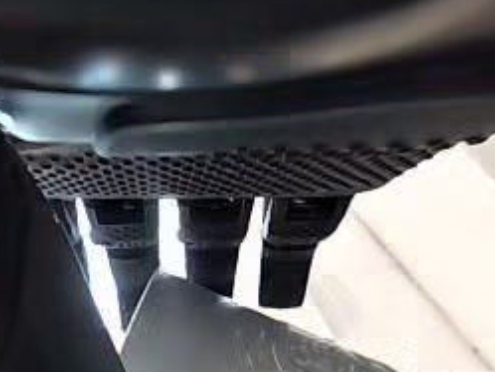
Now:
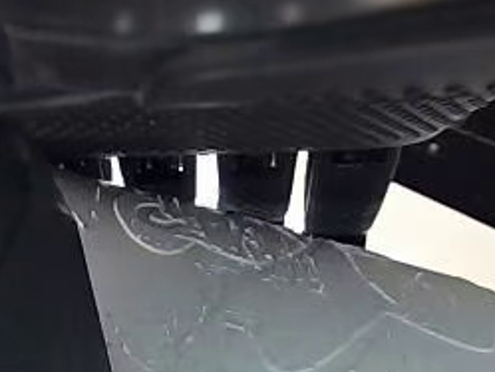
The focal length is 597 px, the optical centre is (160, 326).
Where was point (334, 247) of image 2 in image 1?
moved
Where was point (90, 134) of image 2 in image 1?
on the gripper
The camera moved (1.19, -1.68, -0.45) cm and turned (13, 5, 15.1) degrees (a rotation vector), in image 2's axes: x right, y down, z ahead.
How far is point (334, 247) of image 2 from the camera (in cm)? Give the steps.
In image 1: it moved, so can't triangulate
Depth ≈ 10.6 cm
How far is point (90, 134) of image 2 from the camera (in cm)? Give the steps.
In image 1: it moves with the camera, so can't triangulate
Depth ≈ 6.3 cm
